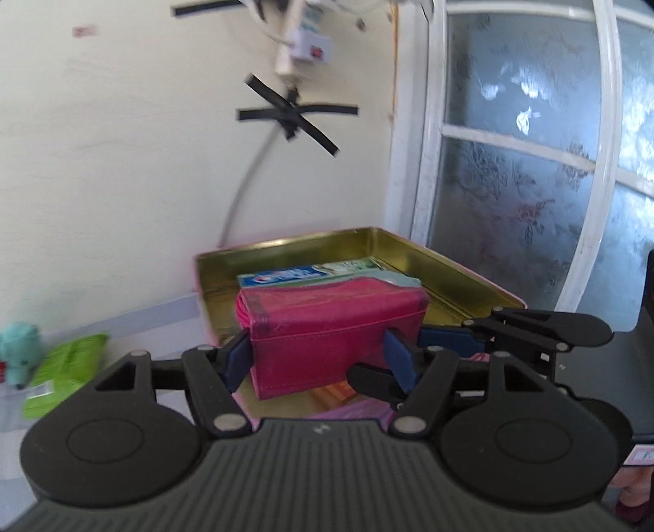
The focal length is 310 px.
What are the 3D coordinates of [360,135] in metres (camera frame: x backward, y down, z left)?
(-0.534, -0.239, -0.078)

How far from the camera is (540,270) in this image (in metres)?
0.45

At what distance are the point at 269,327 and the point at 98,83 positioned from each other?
0.37 metres

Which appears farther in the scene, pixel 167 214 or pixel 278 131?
pixel 278 131

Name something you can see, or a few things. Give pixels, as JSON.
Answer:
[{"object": "blurred lime-green packet", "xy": [61, 368]}]

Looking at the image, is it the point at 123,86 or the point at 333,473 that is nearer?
the point at 333,473

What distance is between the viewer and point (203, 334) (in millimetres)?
338

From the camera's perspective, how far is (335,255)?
0.50 m

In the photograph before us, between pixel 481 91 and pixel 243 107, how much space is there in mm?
428

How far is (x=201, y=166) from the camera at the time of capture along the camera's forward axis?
1.246 feet

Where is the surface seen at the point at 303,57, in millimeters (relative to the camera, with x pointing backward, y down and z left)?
(-342, -275, 22)

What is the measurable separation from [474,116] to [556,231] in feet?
0.86

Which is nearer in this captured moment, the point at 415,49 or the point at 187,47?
the point at 187,47

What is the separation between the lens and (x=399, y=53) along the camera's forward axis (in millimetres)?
499

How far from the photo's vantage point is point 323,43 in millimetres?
346

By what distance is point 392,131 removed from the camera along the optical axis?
1.891ft

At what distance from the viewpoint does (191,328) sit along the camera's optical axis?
34.6 cm

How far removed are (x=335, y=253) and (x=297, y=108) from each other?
0.24 m
